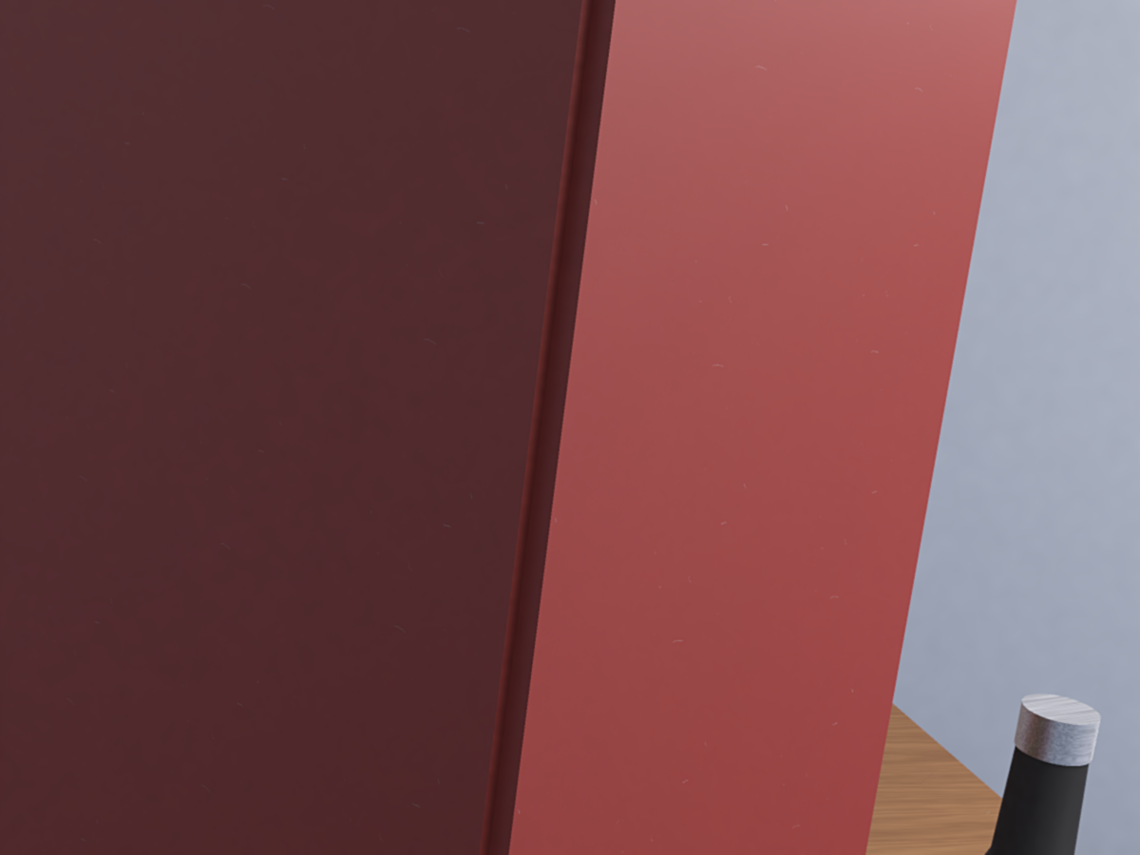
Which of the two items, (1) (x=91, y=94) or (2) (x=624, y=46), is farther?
(1) (x=91, y=94)

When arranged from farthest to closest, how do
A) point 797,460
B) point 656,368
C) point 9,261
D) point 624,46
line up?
point 9,261
point 797,460
point 656,368
point 624,46

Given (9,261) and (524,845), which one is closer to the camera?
(524,845)

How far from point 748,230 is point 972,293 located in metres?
2.90

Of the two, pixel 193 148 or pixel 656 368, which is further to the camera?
pixel 193 148

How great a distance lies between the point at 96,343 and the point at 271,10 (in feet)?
0.41

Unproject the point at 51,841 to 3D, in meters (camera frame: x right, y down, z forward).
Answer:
(-0.170, 0.136, 0.538)

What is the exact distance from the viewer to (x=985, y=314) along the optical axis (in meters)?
3.19

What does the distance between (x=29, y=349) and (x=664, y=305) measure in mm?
234

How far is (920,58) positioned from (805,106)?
0.175 feet

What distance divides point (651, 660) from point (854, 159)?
0.14 m

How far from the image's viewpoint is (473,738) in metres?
0.40

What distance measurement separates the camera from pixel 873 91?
43.5 cm

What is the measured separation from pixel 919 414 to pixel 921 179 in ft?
0.24

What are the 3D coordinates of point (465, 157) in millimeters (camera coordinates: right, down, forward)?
(-24, -63, 383)

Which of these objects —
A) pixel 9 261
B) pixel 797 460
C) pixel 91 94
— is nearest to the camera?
pixel 797 460

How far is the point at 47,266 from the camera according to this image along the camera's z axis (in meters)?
0.51

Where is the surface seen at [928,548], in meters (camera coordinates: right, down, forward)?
(0.724, 0.244, 3.313)

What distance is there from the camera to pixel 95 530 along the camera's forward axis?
504 mm

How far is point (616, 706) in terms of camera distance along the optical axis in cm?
41.5

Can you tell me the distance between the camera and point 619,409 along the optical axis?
1.273ft

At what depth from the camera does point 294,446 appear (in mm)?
435

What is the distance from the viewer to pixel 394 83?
1.303 feet
